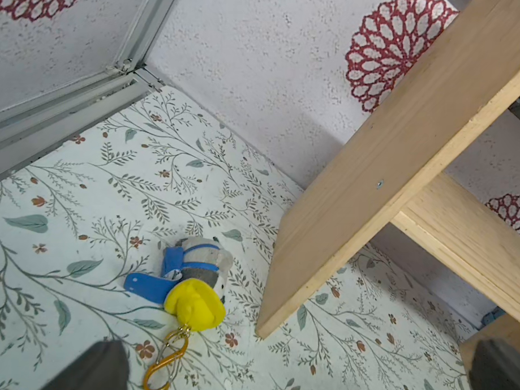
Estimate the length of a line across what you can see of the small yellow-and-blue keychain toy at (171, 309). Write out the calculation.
True size ~ 8.1 cm
Endpoints: (128, 275), (198, 330)
Size in the image = sqrt((198 - 128)**2 + (330 - 275)**2) = 89 px
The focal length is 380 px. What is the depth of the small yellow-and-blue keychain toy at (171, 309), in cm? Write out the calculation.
Depth = focal length * true size / size in the image = 380 * 8.1 / 89 = 34.6 cm
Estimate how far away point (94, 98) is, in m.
0.532
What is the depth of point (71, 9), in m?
0.453
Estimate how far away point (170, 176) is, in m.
0.498
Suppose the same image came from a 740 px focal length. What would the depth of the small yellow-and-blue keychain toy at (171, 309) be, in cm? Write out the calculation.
Depth = focal length * true size / size in the image = 740 * 8.1 / 89 = 67.3 cm
